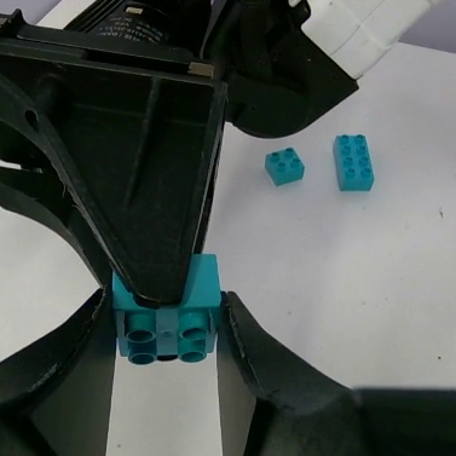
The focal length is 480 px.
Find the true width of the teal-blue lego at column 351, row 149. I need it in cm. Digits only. 3.6
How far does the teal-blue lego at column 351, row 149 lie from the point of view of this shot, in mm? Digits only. 505
